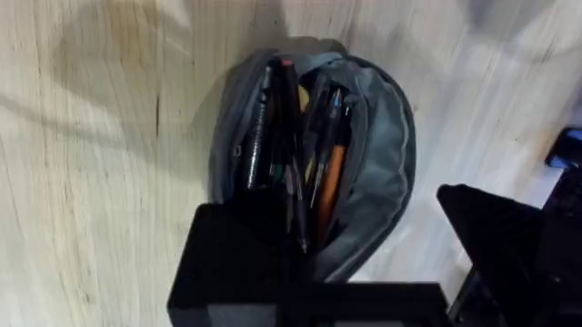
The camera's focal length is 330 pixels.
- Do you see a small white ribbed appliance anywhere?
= no
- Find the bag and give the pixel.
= (391, 136)
